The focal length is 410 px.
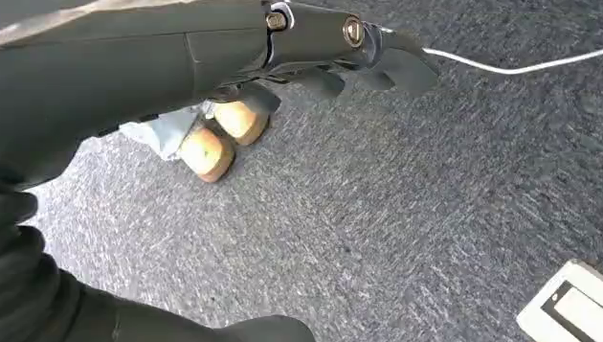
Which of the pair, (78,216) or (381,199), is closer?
(381,199)

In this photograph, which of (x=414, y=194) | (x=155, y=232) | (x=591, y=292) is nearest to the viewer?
(x=591, y=292)

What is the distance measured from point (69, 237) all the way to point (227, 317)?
67.5cm

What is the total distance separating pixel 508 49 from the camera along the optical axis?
0.705 meters

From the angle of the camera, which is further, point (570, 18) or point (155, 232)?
point (155, 232)

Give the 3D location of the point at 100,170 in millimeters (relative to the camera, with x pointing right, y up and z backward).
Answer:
(-609, 2, -1265)

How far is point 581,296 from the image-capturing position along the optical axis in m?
0.499

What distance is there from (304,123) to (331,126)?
0.238 feet

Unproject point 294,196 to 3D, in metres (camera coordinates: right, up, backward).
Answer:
(-0.014, -0.052, -0.821)

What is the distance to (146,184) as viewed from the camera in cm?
110.4

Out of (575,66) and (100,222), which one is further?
(100,222)

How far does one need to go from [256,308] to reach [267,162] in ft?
1.016

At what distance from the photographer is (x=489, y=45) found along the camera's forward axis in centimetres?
72.8

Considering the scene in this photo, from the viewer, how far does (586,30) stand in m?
0.644

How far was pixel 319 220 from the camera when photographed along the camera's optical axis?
0.766 metres

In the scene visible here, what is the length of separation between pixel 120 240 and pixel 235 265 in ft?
1.349

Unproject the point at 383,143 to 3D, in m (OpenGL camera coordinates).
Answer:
(0.153, 0.051, -0.762)

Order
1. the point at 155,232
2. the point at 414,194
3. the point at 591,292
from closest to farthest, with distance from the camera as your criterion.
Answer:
1. the point at 591,292
2. the point at 414,194
3. the point at 155,232

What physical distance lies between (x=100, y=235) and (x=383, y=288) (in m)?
0.827

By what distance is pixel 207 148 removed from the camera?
96.5 cm

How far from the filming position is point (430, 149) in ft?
2.315

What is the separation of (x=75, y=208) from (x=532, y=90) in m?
1.235

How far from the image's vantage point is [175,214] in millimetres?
995
